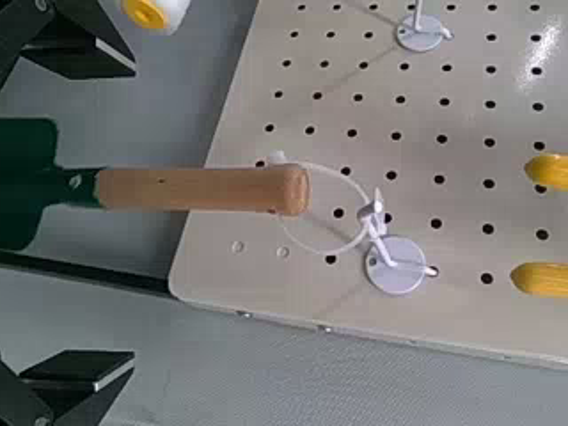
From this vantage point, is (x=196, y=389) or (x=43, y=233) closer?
(x=196, y=389)

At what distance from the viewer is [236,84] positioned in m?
0.293

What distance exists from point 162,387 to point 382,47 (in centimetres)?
27.7

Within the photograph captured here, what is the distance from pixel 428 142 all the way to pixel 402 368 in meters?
0.140

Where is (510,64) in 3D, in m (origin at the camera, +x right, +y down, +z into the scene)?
(0.153, -0.101, 0.245)

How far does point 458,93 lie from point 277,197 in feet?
0.576

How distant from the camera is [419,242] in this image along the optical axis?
21.5cm

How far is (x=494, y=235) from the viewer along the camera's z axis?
0.207 meters

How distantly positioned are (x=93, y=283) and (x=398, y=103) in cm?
24.4

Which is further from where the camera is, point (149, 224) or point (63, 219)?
point (63, 219)

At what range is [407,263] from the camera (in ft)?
0.687

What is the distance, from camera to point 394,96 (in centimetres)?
25.6

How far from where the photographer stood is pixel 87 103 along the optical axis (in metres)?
0.362

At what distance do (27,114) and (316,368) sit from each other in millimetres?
346

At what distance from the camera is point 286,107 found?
27.4 cm

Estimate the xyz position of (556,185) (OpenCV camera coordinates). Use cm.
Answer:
(9.1, -0.9, 12.0)

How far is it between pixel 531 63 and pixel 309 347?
0.237 meters

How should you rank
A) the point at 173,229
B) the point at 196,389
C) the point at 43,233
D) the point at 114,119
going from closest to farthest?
the point at 196,389
the point at 173,229
the point at 43,233
the point at 114,119

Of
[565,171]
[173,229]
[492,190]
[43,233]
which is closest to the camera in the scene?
[565,171]

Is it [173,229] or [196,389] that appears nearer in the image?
[196,389]

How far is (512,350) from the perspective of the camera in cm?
18.4

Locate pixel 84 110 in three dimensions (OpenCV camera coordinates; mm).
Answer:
(-177, -91, 360)

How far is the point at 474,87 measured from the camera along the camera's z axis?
245 mm
